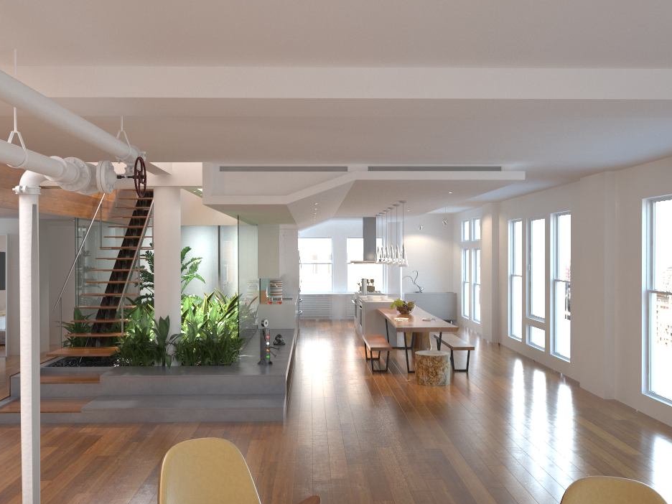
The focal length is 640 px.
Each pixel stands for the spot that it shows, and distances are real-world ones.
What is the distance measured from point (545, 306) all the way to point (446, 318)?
19.8 ft

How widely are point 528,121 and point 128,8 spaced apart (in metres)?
3.00

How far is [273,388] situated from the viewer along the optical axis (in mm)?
7203

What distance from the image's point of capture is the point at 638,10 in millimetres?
2763

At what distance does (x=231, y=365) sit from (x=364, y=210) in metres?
4.78

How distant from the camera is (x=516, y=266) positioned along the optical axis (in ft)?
38.1

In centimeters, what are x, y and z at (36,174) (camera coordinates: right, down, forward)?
(-178, -46, 376)

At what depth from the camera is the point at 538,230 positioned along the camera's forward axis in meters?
10.4

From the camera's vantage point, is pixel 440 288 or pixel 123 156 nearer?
pixel 123 156

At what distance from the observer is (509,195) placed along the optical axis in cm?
1083

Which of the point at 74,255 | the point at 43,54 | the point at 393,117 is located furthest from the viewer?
the point at 74,255

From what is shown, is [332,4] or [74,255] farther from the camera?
[74,255]

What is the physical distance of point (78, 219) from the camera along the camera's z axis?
9.31 metres

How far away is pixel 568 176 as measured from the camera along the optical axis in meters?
8.06

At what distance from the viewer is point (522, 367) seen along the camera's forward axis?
9649 millimetres

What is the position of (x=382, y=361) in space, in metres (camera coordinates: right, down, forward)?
(0.74, 1.76, 10.22)

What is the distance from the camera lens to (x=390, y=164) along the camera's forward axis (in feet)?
22.5

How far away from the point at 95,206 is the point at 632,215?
7.44 metres

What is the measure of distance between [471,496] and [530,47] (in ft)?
10.2

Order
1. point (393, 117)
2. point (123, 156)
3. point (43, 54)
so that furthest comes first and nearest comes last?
1. point (393, 117)
2. point (123, 156)
3. point (43, 54)

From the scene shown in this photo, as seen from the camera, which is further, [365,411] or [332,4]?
[365,411]

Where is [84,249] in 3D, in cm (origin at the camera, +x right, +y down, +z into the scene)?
(-379, -4, 954)

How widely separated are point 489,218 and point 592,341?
16.1ft
